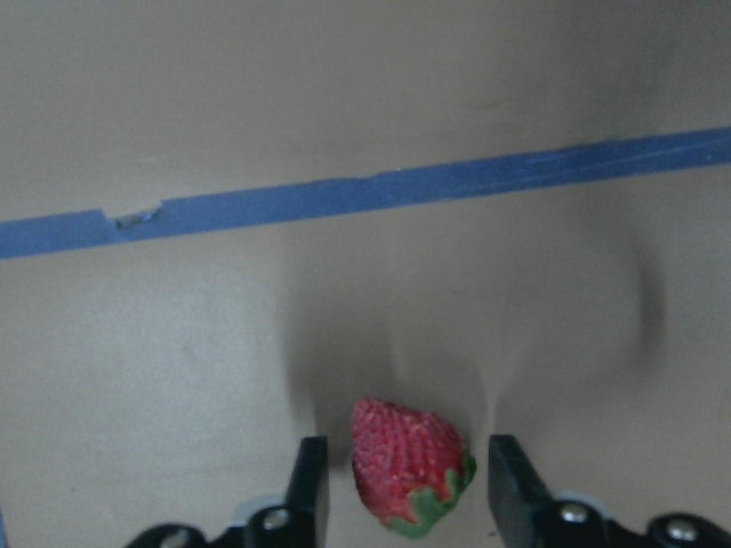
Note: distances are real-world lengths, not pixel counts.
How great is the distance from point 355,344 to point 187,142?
72 millimetres

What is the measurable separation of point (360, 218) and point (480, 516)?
10.0cm

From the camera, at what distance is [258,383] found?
0.506 ft

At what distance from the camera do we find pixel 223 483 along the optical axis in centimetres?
15.9

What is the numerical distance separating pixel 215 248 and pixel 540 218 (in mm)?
91

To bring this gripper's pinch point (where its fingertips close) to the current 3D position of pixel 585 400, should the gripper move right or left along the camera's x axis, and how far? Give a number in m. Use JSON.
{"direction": "right", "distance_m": 0.053}

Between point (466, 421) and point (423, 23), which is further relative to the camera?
point (466, 421)

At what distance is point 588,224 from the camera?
14.9cm

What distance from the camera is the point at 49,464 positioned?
156 millimetres

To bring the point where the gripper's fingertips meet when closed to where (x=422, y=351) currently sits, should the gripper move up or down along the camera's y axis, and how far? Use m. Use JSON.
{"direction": "up", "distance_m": 0.036}

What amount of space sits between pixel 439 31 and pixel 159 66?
74 millimetres

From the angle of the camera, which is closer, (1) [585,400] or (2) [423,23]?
(2) [423,23]

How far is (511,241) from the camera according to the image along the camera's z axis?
14.9 centimetres

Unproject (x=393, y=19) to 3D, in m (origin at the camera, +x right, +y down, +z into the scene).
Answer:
(0.007, -0.067, 0.138)

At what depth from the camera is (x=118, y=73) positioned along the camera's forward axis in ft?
0.453

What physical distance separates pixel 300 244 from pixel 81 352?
0.230ft

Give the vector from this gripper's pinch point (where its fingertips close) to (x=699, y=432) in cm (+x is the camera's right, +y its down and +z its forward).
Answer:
(8.9, -1.0, 0.1)

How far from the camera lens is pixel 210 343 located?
0.497 feet

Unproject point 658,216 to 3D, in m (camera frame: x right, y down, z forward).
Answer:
(0.082, -0.017, 0.149)

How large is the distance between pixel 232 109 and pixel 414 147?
0.049 m

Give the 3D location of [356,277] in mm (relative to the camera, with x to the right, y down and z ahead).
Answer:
(-3, 1, 150)

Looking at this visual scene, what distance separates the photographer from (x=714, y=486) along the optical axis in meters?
0.165

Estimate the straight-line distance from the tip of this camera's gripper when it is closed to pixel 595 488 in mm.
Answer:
59

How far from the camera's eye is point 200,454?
158 millimetres
